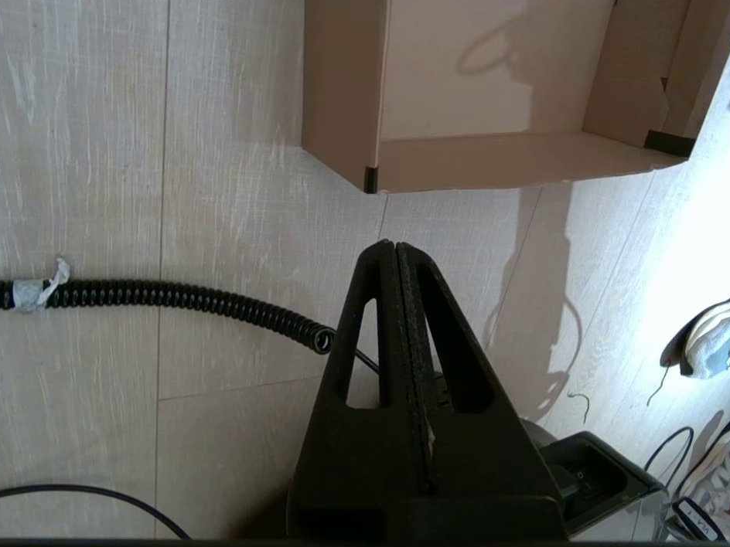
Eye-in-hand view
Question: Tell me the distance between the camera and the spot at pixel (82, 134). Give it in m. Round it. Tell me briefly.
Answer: Depth: 0.33 m.

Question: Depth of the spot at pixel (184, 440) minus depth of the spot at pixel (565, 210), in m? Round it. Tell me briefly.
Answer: Just about -0.11 m.

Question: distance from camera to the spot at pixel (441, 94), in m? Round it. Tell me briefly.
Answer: It's about 0.44 m away.

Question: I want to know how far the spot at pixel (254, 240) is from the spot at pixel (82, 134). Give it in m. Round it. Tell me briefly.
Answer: Close to 0.15 m.

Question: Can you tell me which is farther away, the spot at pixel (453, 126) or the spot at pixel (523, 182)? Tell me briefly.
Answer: The spot at pixel (453, 126) is farther.

